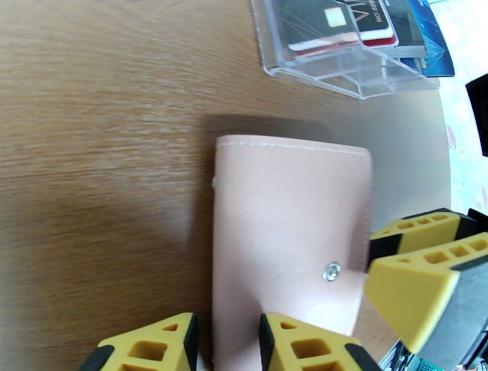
Give the two-axis move, ignoring depth, that centers the gripper on the snap button. Use m. Leave out the unit. Use signs: + is right and up. -> (0.038, 0.012)
Can you tell which is nearer the fingertips, the credit cards or the card holder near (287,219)? -> card holder
Along the approach axis only, how far from the fingertips to the snap button, in m? Leave out the unit. -> 0.012
